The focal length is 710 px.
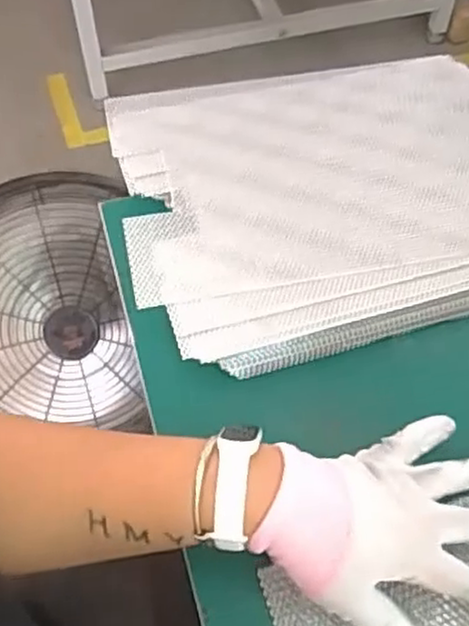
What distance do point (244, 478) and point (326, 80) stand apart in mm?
429

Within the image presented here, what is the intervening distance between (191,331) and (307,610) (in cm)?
20.3

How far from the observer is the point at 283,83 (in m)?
0.667

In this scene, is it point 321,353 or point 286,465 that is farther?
point 321,353

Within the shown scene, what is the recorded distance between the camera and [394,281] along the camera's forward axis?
53.1cm

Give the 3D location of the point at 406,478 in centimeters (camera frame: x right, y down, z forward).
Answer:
(10.8, 10.3, 43.8)

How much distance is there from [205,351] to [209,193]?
14.4cm

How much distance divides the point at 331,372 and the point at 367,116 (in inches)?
9.48

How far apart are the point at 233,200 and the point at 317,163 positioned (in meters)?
0.080

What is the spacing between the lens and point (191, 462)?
0.404 metres

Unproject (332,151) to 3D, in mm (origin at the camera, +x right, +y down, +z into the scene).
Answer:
(83, -137, 599)

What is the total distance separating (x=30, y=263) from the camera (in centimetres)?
105.9

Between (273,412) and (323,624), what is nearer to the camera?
(323,624)

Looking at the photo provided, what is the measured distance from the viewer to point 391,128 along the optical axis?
0.615 metres

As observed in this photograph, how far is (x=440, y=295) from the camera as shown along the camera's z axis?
52.9 cm

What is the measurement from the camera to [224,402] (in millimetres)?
521

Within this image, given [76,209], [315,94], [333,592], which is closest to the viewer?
[333,592]

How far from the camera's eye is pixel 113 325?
1.084 m

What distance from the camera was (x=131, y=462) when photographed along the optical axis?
407 mm

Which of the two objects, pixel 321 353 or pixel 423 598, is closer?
pixel 423 598

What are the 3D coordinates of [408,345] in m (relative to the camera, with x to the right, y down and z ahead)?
(0.135, 0.025, 0.542)

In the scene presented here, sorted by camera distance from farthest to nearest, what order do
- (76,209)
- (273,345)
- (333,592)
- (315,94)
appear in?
(76,209)
(315,94)
(273,345)
(333,592)

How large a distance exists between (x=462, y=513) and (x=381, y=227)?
230 millimetres
